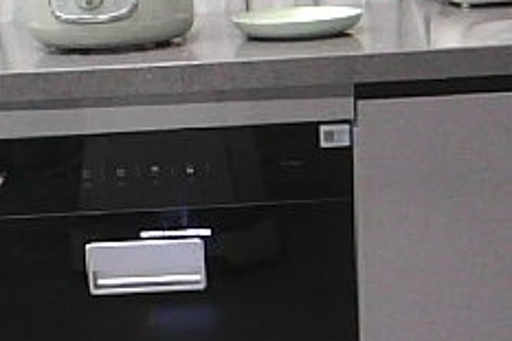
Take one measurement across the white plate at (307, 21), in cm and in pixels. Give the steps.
True size ~ 17.8 cm
Endpoints: (238, 28), (361, 17)
Apparent size = sqrt((361 - 238)**2 + (28 - 17)**2) = 123 px
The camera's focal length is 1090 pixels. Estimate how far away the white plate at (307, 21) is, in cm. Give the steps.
Depth = focal length * true size / apparent size = 1090 * 17.8 / 123 = 157.7 cm
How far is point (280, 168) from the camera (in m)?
1.48
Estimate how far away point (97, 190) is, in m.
1.48
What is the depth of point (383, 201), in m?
1.49
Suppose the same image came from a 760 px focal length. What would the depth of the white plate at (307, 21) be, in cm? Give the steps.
Depth = focal length * true size / apparent size = 760 * 17.8 / 123 = 110.0 cm
